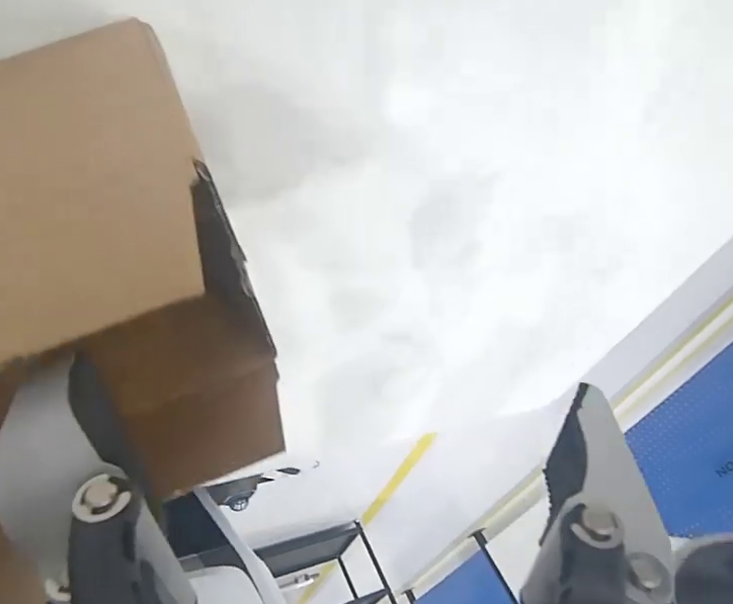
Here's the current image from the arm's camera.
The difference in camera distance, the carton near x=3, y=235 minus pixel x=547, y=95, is -6.2 in.
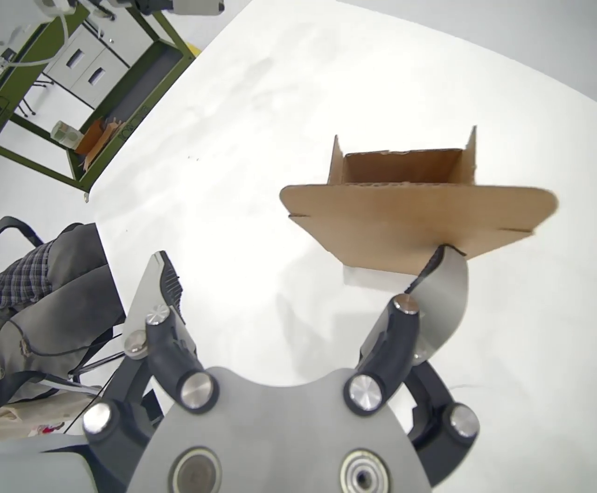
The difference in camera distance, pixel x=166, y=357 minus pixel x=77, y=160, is -28.9 in.
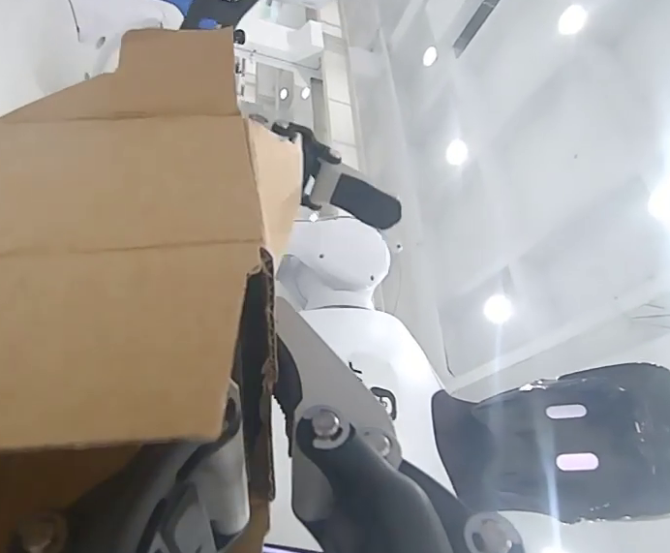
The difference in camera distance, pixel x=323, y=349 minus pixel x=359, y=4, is -256.4 in.
